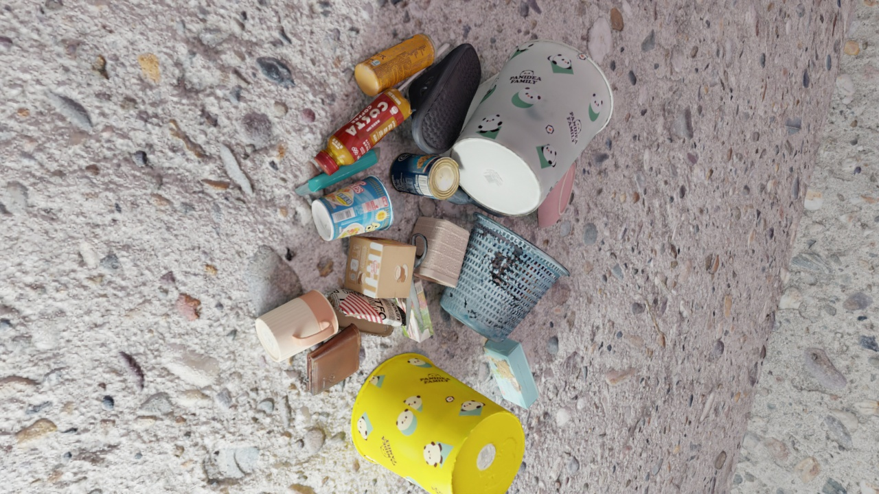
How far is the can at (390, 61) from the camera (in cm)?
106.6
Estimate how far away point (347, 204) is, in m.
0.99
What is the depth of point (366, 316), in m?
1.08
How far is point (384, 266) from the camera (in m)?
1.06
